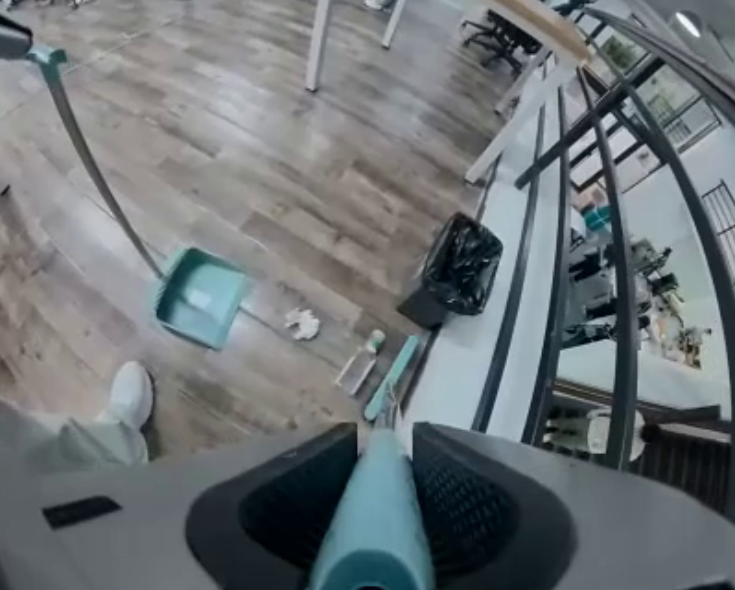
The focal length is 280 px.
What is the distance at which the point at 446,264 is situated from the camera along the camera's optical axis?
0.757m

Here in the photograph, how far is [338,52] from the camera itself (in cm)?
136.4

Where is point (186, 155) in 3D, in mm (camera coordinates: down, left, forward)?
(-519, 692, 900)

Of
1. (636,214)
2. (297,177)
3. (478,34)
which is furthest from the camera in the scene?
(636,214)

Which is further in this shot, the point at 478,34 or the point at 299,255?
the point at 478,34

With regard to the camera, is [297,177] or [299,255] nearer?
[299,255]

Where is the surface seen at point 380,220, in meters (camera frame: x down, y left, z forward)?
(-0.280, -0.046, 1.022)

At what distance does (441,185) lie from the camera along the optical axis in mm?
1172

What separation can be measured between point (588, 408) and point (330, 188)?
3.877 metres

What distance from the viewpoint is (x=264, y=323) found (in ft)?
2.620

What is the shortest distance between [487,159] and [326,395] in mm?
1140

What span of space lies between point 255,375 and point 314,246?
1.460ft

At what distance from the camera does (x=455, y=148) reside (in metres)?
1.300

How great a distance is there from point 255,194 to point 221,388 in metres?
0.642

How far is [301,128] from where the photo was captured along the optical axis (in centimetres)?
107.9

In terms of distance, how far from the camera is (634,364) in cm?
32.9

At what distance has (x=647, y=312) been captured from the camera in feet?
12.960
